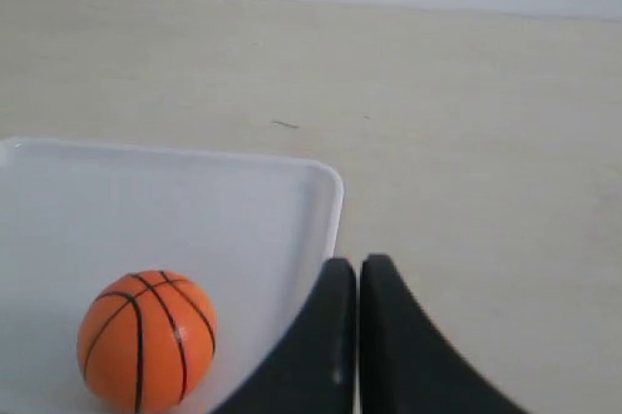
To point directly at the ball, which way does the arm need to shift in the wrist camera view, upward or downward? down
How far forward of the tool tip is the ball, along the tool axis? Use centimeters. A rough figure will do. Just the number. 11
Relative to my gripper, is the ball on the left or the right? left
